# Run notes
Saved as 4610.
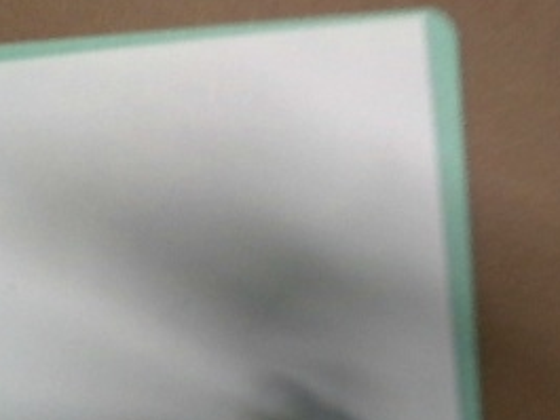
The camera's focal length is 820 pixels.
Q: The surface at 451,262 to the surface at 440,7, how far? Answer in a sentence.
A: It's about 7.2 cm.
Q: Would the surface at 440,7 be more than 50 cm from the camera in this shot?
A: no
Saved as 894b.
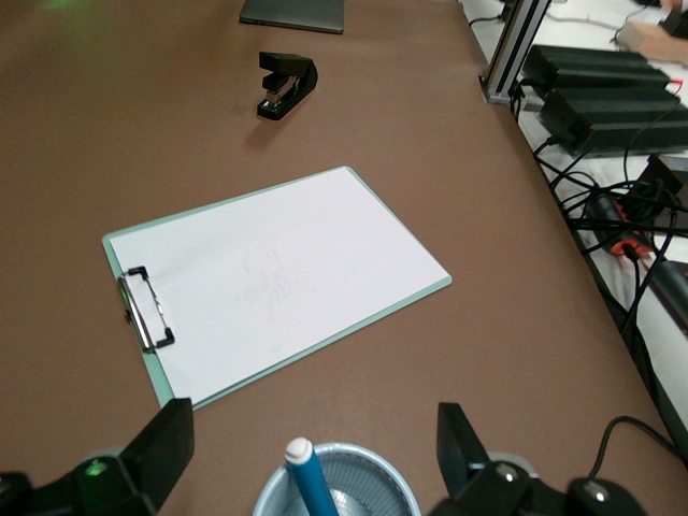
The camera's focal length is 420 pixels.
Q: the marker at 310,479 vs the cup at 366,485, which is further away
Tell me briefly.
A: The cup.
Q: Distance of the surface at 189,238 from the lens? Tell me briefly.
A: 44.6 cm.
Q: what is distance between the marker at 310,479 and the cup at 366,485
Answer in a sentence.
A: I get 9.4 cm.
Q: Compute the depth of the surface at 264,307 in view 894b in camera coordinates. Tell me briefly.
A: 40.1 cm.
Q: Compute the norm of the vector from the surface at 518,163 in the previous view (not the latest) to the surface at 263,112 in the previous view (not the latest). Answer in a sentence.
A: It's about 7.4 cm.
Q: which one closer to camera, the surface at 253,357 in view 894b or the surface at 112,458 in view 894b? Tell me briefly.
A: Should be the surface at 112,458 in view 894b.
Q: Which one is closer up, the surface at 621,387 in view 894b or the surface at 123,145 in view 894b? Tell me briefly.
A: Looks like the surface at 621,387 in view 894b.
